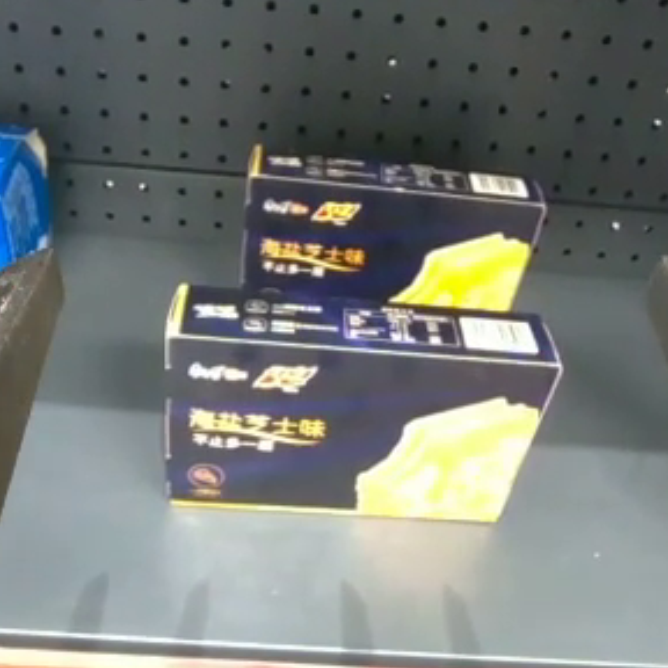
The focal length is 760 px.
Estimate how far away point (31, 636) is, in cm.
30.1
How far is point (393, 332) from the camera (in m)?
0.311
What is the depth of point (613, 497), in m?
0.386
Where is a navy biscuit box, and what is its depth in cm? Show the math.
Position in the image: (353, 407)
Opposite edges: (167, 392), (542, 418)
Span in pixels = sqrt((542 - 167)^2 + (418 - 392)^2) = 376 px
True span ≈ 15.9 cm
Depth = focal length * true span / span in pixels = 760 * 15.9 / 376 = 32.1 cm
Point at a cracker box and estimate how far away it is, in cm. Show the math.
Position in the image: (365, 230)
Opposite edges: (248, 216), (531, 248)
Span in pixels = sqrt((531 - 248)^2 + (248 - 216)^2) = 285 px
True span ≈ 15.6 cm
Depth = focal length * true span / span in pixels = 760 * 15.6 / 285 = 41.6 cm
